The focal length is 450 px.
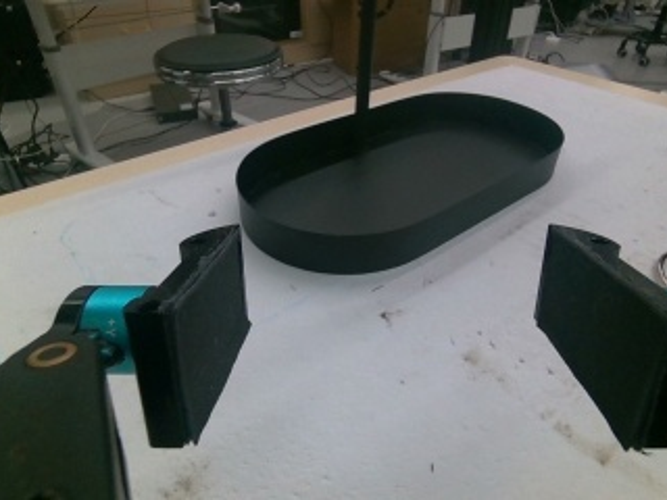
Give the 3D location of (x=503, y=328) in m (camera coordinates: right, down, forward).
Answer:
(0.092, 0.042, 0.241)

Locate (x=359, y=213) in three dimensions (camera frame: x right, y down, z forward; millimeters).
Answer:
(19, -27, 329)

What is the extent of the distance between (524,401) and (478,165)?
237 mm

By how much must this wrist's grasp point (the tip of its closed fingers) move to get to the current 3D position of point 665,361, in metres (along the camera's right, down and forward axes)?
(0.036, 0.011, -0.044)

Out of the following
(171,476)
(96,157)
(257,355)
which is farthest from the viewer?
(96,157)

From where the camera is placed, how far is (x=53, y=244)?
303 mm

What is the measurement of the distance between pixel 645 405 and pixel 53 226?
0.352 m

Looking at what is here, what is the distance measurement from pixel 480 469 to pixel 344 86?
243.6cm

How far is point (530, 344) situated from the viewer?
0.231 metres

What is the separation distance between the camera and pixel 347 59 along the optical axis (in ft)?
8.443

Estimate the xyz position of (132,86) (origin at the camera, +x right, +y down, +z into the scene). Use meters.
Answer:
(-0.987, -0.807, 2.248)

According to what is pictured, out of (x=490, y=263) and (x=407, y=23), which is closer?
(x=490, y=263)

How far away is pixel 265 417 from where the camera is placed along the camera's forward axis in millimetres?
200

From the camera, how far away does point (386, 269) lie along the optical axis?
0.918 ft

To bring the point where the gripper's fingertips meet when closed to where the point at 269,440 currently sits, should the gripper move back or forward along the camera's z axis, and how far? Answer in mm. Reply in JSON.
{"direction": "forward", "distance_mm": 80}

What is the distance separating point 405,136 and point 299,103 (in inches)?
74.28

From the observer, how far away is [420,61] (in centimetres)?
263.8

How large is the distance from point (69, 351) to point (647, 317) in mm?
90

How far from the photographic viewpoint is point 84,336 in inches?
2.78

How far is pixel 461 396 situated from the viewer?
20.8 centimetres

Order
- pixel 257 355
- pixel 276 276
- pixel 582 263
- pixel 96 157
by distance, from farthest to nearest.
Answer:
1. pixel 96 157
2. pixel 276 276
3. pixel 257 355
4. pixel 582 263

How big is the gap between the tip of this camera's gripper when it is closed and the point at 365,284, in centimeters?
15.9

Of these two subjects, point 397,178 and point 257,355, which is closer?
point 257,355

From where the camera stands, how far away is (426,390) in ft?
0.692

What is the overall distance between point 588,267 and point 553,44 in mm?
3618

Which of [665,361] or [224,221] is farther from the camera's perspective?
[224,221]

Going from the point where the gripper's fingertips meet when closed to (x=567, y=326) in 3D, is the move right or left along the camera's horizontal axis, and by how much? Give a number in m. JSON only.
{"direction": "right", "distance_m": 0.035}
